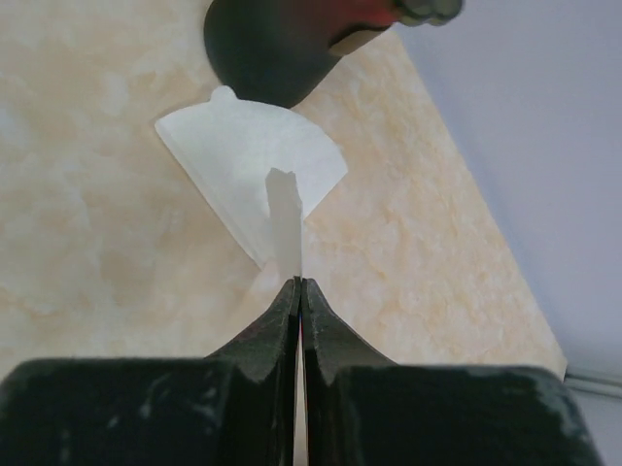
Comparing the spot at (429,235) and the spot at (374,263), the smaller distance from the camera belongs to the spot at (374,263).
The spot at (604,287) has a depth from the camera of 49.2 centimeters.
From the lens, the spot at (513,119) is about 41.1 centimeters away.
